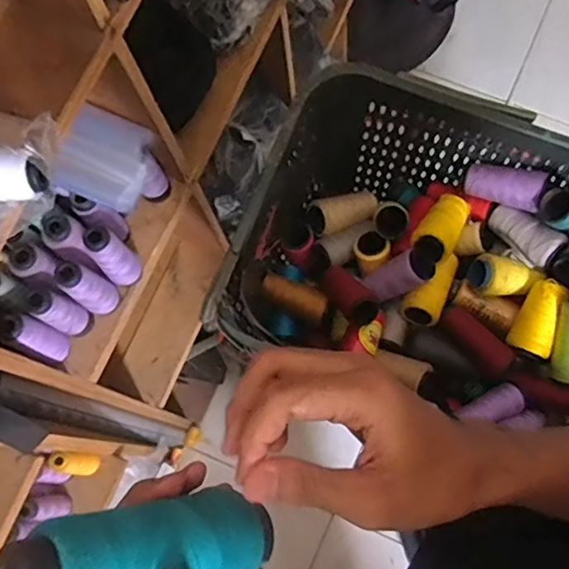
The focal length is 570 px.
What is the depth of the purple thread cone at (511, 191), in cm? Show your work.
Endpoints: (465, 172), (542, 194)
Physical span ≈ 11.1 cm
Span in the image = sqrt((542 - 465)^2 + (194 - 172)^2) = 80 px
Distance = focal length * physical span / span in the image = 570 * 11.1 / 80 = 79.1 cm
